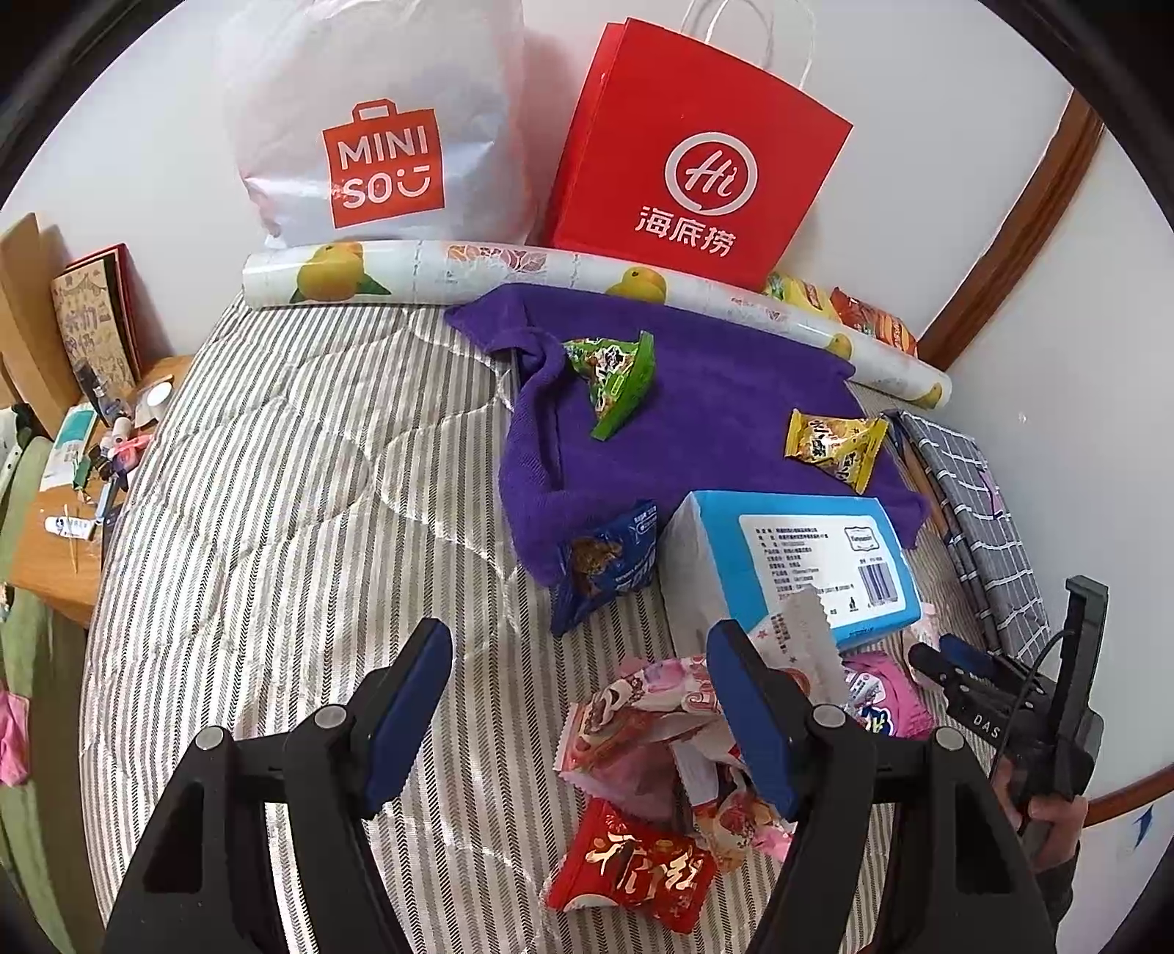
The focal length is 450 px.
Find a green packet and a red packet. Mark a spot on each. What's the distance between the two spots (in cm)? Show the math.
Green packet: at (617, 369), depth ≈ 26.8 cm
Red packet: at (621, 862), depth ≈ 14.2 cm
Gap in the image plane ≈ 23.0 cm
Depth gap = 26.8 - 14.2 = 12.6 cm
Total distance = √(gap in the image plane² + depth gap²) = √(23.0² + 12.6²) = 26.2 cm
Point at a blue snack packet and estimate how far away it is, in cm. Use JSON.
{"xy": [609, 561], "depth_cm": 20.5}
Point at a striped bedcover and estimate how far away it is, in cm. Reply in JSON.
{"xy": [312, 505], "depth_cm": 21.4}
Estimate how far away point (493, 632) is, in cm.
20.7
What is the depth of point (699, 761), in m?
0.152
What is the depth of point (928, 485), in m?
0.378
